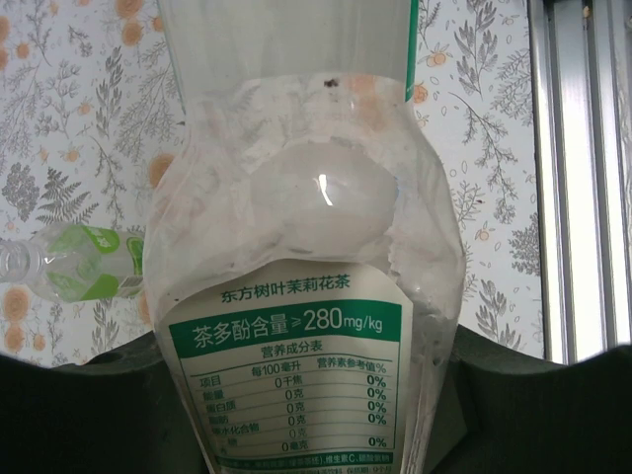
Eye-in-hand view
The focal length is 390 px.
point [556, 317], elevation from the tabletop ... 0 inches
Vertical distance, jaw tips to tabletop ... 9 inches
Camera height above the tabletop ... 14 inches
